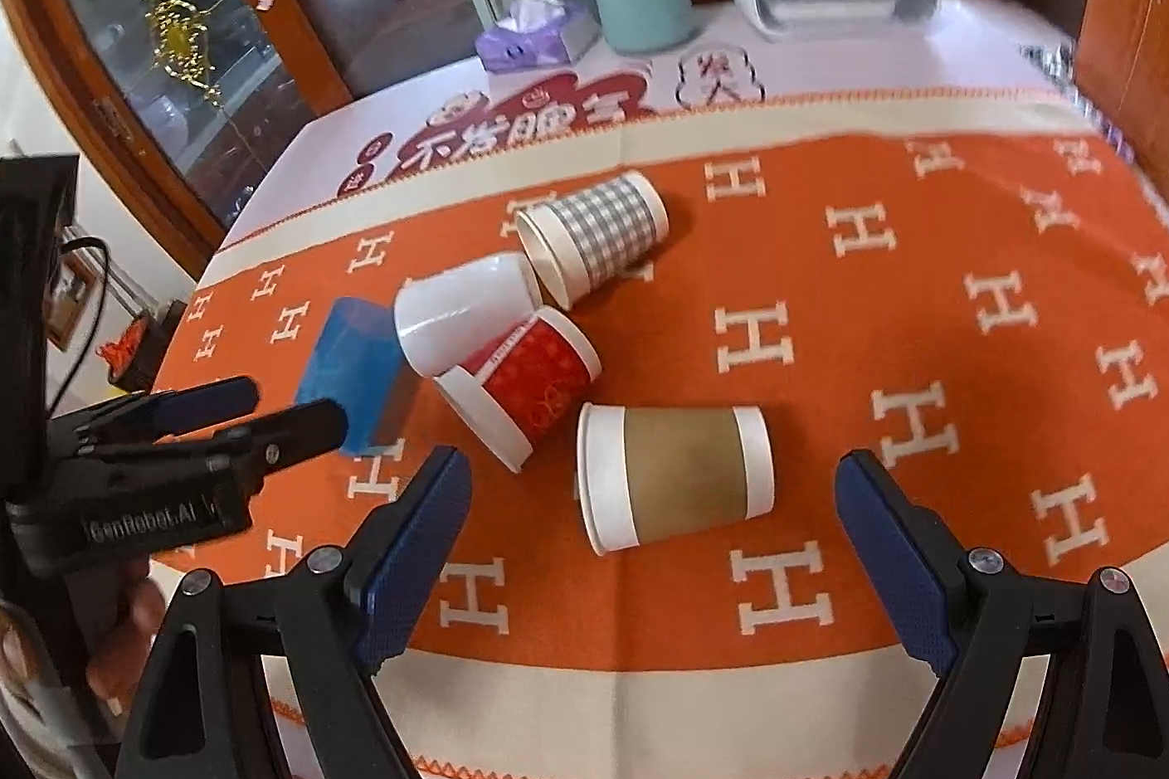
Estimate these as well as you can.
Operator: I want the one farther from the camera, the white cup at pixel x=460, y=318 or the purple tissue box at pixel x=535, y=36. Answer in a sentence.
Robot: Comparing how far the white cup at pixel x=460, y=318 and the purple tissue box at pixel x=535, y=36 are from the camera, the farther is the purple tissue box.
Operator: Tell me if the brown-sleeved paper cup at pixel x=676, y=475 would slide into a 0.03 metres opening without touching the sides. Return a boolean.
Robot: false
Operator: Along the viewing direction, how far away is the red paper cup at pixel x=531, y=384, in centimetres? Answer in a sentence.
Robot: In camera coordinates, the red paper cup at pixel x=531, y=384 has a depth of 26.6 centimetres.
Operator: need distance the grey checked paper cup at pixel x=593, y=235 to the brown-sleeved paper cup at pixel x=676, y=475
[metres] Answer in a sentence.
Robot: The direct distance between the grey checked paper cup at pixel x=593, y=235 and the brown-sleeved paper cup at pixel x=676, y=475 works out to 0.166 metres.
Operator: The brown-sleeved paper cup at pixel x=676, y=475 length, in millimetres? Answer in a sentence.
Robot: At its longest, the brown-sleeved paper cup at pixel x=676, y=475 measures roughly 89 millimetres.
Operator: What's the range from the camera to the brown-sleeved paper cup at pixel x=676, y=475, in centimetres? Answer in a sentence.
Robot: The brown-sleeved paper cup at pixel x=676, y=475 lies at roughly 21.8 centimetres from the camera.
